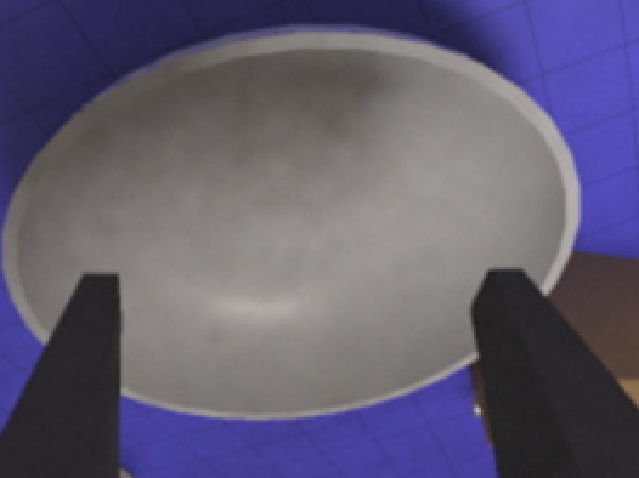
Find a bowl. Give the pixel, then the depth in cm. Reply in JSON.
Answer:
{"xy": [292, 217], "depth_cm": 18.9}

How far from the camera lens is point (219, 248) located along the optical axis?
0.19 meters

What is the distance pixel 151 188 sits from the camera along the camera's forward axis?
175mm

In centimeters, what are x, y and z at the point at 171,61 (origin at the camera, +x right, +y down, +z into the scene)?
(-2.3, -2.8, 12.2)

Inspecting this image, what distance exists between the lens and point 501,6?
0.16 m

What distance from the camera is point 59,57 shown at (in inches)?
5.90

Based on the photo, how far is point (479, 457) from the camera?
320 millimetres

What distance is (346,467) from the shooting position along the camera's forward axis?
30.9 centimetres

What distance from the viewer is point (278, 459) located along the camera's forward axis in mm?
297

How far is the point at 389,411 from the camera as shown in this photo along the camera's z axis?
0.28m
